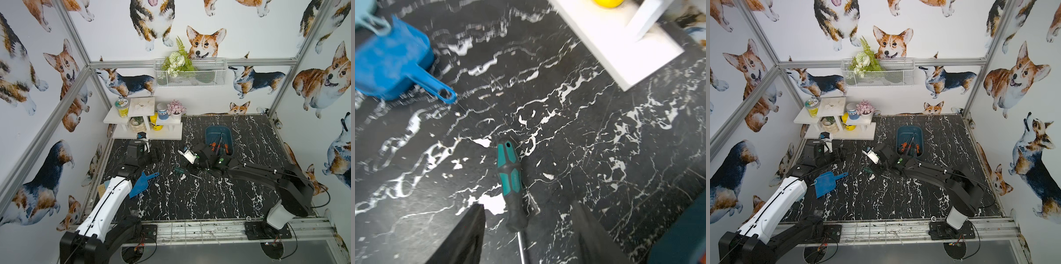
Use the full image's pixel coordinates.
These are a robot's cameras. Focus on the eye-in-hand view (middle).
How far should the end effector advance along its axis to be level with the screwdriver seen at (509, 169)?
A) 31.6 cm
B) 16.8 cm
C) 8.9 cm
C
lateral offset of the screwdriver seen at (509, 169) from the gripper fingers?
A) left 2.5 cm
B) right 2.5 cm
A
